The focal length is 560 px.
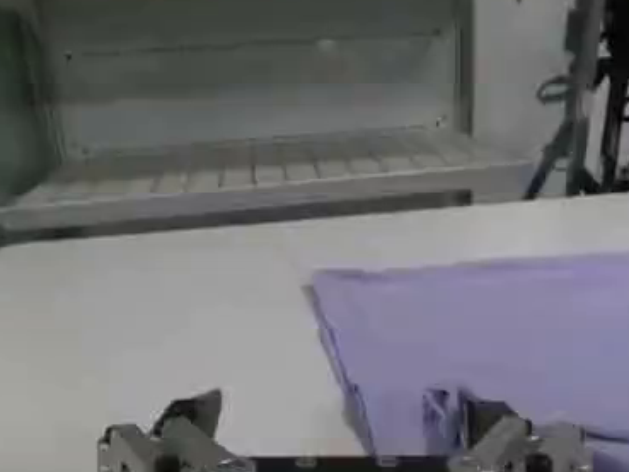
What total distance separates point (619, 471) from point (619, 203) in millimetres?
405

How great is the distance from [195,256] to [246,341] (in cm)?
15.8

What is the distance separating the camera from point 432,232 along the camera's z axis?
0.509m

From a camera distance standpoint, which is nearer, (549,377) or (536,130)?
(549,377)

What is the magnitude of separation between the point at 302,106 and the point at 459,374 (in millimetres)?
1029

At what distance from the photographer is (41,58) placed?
1159 mm

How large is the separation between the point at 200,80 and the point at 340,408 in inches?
41.54

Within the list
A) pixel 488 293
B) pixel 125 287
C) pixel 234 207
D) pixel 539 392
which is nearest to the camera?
pixel 539 392

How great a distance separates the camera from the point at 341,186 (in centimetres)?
95.5

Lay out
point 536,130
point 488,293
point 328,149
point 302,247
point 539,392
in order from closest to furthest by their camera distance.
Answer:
point 539,392 < point 488,293 < point 302,247 < point 328,149 < point 536,130

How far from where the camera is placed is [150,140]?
124.3 cm

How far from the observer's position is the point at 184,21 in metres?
1.173

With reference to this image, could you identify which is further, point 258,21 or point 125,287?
point 258,21

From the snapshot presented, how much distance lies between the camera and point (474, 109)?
1.277 m

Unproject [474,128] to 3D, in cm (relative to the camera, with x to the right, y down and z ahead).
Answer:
(35.9, -24.0, 128.8)

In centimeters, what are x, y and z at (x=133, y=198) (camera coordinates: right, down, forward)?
(-29.6, -6.1, 92.0)

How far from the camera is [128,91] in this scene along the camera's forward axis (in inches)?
47.33

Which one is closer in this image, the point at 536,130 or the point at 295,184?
the point at 295,184

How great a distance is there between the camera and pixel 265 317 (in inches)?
14.72

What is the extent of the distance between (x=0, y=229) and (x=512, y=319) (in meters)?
0.853

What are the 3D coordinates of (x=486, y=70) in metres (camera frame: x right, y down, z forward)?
(0.376, -0.360, 1.260)

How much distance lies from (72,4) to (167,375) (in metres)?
1.067

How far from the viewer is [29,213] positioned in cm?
90.1
